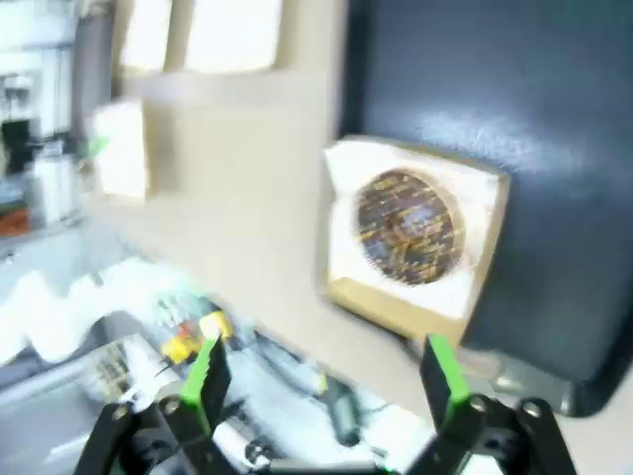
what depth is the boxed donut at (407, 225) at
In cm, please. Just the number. 26.0
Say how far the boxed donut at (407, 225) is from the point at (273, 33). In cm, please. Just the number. 23.3
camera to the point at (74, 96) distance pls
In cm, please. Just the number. 65.8
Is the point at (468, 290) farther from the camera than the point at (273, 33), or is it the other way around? point at (273, 33)
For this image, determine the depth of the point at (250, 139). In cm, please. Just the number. 37.9
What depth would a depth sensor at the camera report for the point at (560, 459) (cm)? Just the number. 6.1
